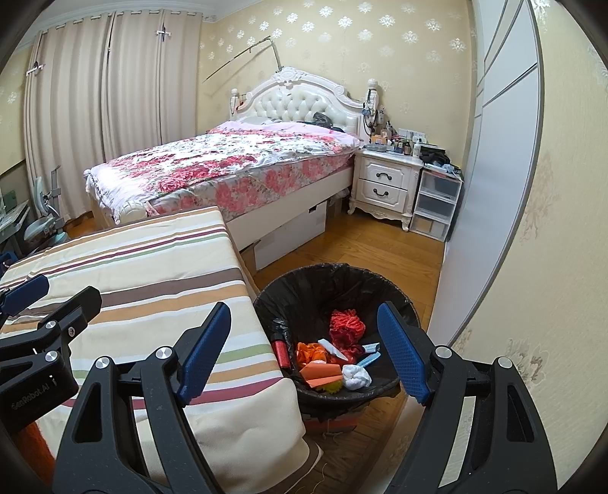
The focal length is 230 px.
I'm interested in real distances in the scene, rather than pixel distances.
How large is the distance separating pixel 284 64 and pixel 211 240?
8.592ft

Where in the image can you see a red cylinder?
[280, 351]

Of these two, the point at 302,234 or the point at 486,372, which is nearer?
the point at 486,372

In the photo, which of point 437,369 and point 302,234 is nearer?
point 437,369

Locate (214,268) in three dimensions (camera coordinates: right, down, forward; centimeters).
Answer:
(-13.3, 3.4, 32.5)

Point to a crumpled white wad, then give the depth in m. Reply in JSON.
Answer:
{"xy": [355, 376], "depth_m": 0.300}

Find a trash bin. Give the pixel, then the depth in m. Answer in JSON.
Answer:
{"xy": [265, 300], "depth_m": 0.378}

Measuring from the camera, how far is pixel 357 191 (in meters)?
1.846

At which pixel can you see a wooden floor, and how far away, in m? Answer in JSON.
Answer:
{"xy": [380, 243], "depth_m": 1.615}

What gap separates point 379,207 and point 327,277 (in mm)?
1498

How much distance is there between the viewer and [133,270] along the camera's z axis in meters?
0.310

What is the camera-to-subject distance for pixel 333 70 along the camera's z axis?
1.842 metres

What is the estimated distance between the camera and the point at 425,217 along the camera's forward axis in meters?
1.667

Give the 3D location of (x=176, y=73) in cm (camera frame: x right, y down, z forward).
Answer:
(-171.7, -228.8, 213.3)

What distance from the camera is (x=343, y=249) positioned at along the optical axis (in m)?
1.539

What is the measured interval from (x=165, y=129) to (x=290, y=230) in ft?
8.207

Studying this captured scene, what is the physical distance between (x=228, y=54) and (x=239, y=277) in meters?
3.431

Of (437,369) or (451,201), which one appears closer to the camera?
(437,369)

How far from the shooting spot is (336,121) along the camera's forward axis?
6.599ft

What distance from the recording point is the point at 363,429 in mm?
596

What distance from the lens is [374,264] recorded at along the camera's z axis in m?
1.396
